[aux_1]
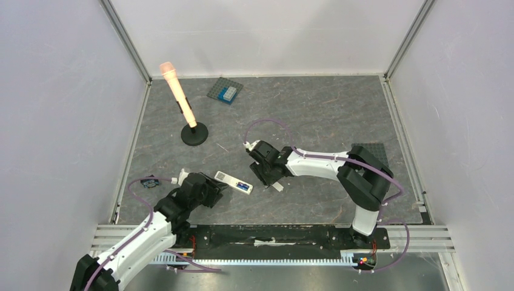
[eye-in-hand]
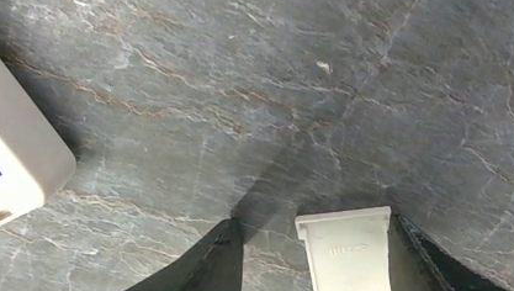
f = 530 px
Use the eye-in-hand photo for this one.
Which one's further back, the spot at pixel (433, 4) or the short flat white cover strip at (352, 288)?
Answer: the short flat white cover strip at (352, 288)
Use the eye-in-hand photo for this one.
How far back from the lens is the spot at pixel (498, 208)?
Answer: 14.1 cm
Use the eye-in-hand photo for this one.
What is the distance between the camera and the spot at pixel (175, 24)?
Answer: 13.1 cm
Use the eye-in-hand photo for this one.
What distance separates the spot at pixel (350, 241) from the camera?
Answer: 15.0 cm
